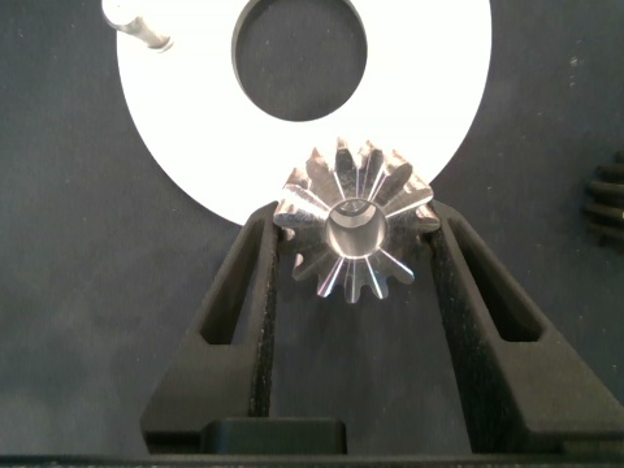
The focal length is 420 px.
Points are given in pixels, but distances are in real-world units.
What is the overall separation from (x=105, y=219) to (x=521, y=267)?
174 mm

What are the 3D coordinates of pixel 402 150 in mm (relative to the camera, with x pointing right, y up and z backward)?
(34, 31, -158)

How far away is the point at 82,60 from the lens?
6.61 inches

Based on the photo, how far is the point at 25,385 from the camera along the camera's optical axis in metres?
0.198

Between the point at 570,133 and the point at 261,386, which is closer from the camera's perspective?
the point at 261,386

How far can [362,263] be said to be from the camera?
10.9 centimetres

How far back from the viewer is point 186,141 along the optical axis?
0.164m

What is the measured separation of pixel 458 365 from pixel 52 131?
0.581 feet

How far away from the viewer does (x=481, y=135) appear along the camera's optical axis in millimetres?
161

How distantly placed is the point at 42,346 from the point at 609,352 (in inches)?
9.76

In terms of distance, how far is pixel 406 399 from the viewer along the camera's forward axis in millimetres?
183

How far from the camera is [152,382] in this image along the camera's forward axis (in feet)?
0.631

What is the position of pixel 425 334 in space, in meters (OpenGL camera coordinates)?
(0.048, -0.042, -0.177)

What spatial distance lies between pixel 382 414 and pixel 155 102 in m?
0.161

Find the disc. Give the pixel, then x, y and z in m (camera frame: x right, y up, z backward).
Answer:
[178, 117], at (-0.051, 0.045, -0.163)

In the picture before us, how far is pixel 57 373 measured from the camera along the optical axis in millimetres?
195

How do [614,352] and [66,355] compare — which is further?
[66,355]

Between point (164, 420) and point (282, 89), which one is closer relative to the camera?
point (164, 420)
